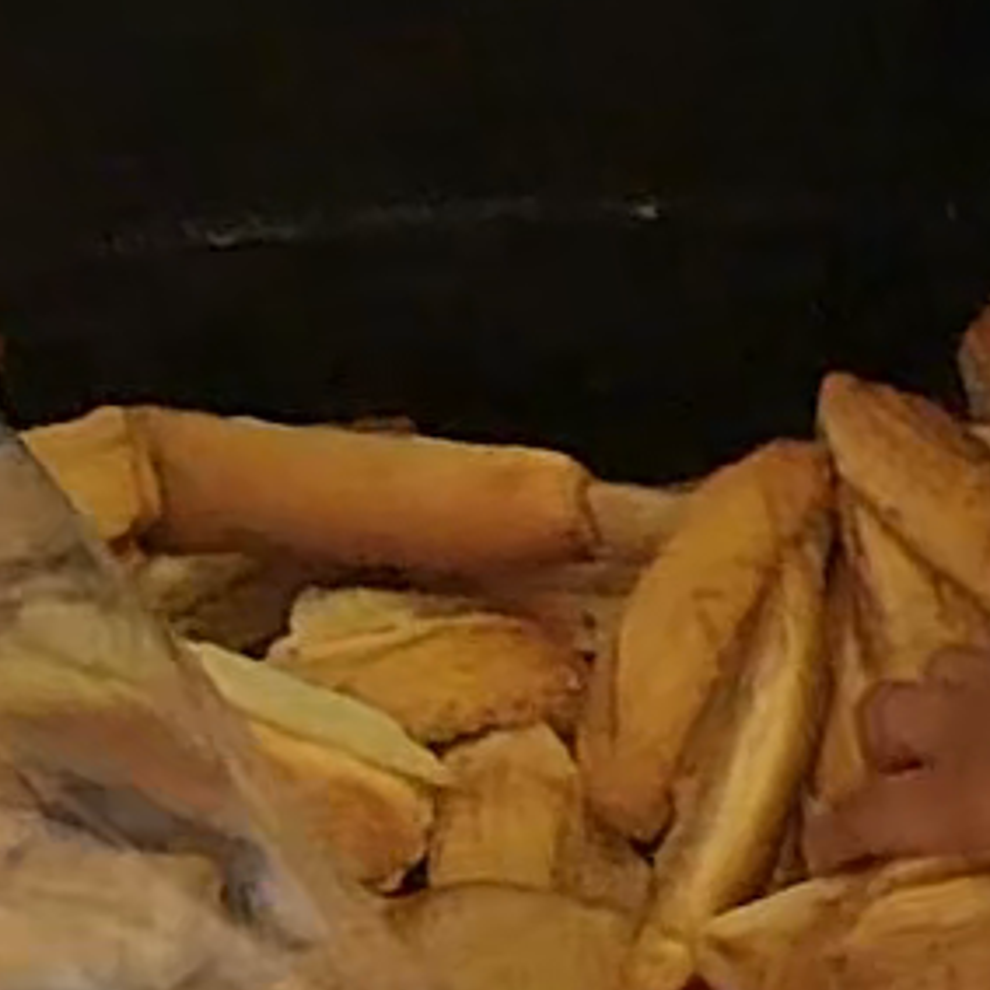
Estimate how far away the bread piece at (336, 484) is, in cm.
59.3
